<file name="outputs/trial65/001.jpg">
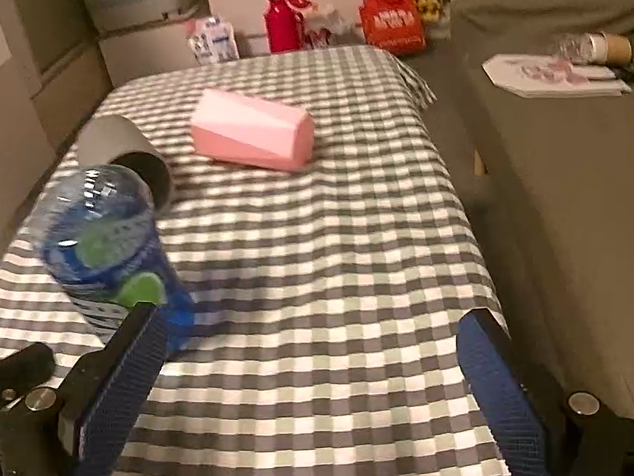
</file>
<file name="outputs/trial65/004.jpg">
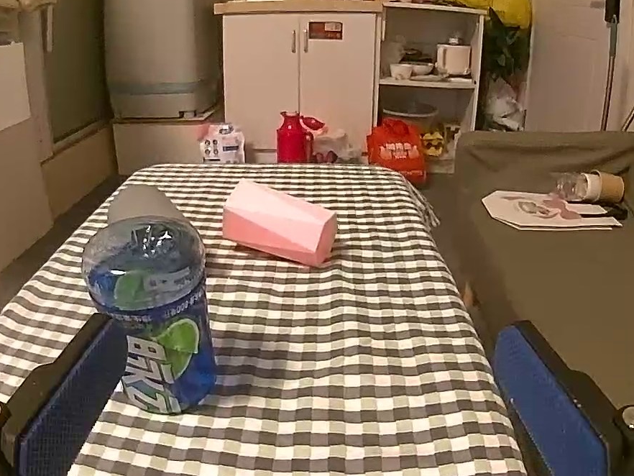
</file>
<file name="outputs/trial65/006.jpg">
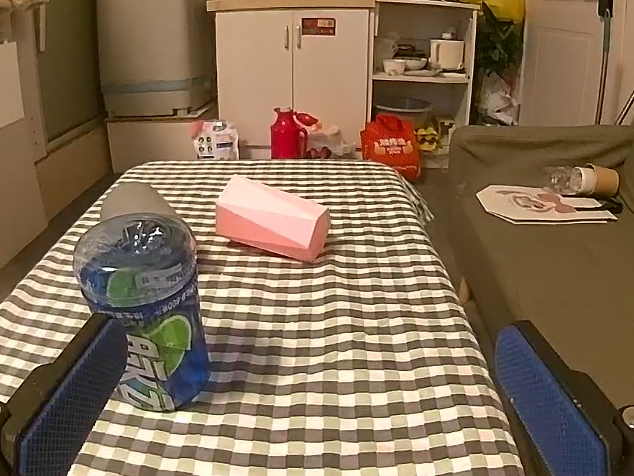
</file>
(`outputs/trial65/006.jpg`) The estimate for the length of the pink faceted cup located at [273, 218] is eleven centimetres.
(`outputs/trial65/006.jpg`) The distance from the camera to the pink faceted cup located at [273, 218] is forty centimetres.
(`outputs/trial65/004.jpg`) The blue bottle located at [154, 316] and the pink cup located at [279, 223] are nineteen centimetres apart.
